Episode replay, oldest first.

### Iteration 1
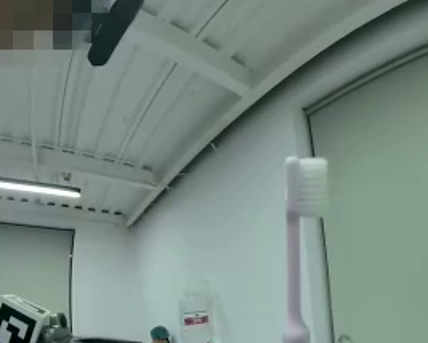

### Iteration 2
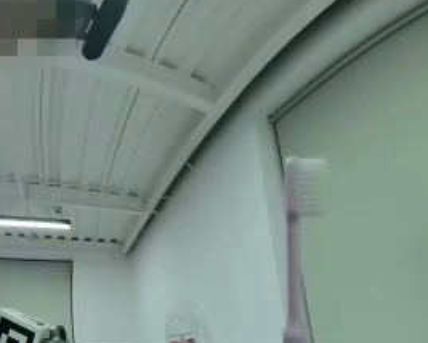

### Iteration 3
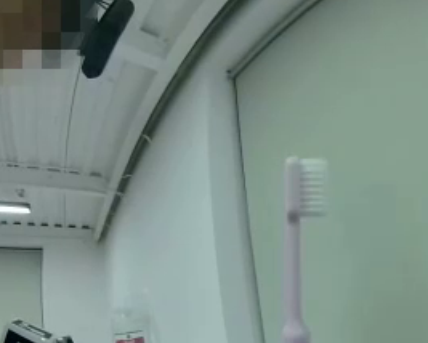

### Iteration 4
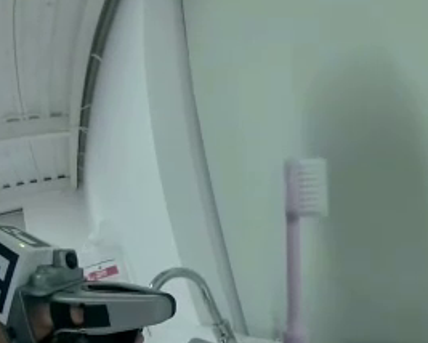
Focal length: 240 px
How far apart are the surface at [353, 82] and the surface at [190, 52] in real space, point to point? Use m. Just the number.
0.77

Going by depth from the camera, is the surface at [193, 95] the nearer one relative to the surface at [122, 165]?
yes

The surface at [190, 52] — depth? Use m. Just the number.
1.04

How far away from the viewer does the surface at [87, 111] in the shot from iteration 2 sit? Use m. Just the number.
2.13

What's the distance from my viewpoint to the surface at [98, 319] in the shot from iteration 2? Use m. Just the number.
3.78

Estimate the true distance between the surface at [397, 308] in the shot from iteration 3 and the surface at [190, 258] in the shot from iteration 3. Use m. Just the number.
0.90

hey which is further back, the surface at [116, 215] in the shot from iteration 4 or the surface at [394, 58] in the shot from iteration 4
surface at [116, 215] in the shot from iteration 4

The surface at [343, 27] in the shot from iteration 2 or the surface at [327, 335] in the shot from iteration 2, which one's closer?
surface at [327, 335] in the shot from iteration 2

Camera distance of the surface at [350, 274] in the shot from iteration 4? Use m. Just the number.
0.41

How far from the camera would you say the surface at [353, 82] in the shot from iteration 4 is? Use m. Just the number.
0.43

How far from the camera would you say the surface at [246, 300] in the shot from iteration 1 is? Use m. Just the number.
1.53

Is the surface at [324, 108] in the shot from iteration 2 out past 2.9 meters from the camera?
no

